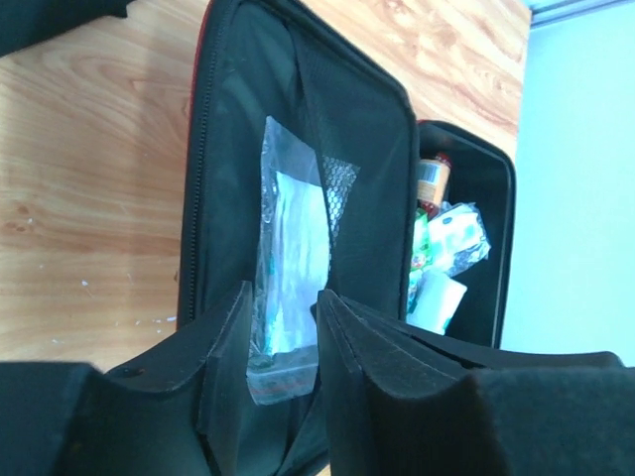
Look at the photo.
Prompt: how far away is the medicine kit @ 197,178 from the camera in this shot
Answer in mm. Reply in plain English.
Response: Looks like 166 millimetres.

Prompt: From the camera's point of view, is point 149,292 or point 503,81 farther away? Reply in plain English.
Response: point 503,81

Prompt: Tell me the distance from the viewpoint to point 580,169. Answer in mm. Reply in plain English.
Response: 718 millimetres, roughly.

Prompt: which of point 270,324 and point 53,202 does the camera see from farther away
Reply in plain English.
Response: It would be point 53,202.

